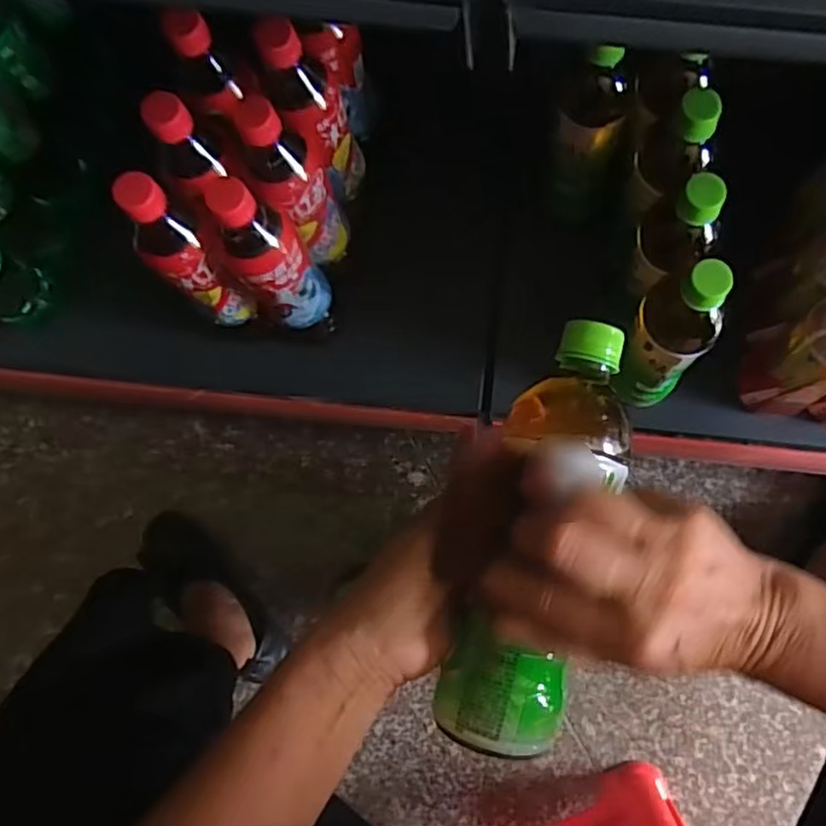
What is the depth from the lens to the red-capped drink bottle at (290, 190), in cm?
53.8
